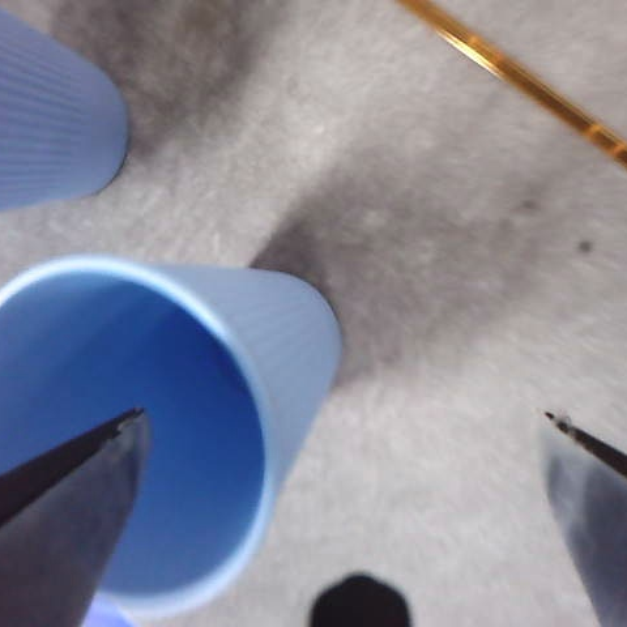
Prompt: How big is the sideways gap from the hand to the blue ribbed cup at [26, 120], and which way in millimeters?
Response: Left 99 millimeters.

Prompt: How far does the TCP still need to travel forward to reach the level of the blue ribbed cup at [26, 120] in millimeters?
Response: Around 75 millimeters.

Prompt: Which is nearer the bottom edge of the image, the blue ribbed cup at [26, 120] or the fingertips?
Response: The fingertips.

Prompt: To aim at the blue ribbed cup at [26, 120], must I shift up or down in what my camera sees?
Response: Up.

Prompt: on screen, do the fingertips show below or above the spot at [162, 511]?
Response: Above.

